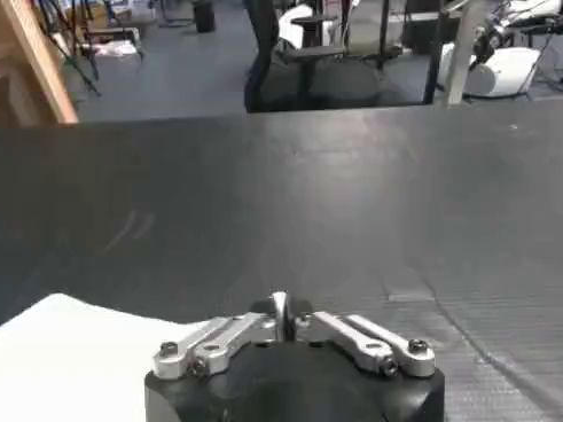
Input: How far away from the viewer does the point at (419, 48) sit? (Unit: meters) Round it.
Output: 3.5
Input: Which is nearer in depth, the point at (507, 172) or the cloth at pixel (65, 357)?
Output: cloth at pixel (65, 357)
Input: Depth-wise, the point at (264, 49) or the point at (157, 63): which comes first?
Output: point at (264, 49)
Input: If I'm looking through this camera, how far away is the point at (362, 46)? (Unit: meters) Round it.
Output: 3.4
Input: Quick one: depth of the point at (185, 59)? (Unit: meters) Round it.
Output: 3.8
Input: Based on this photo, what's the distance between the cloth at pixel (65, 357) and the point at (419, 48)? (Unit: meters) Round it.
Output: 3.9
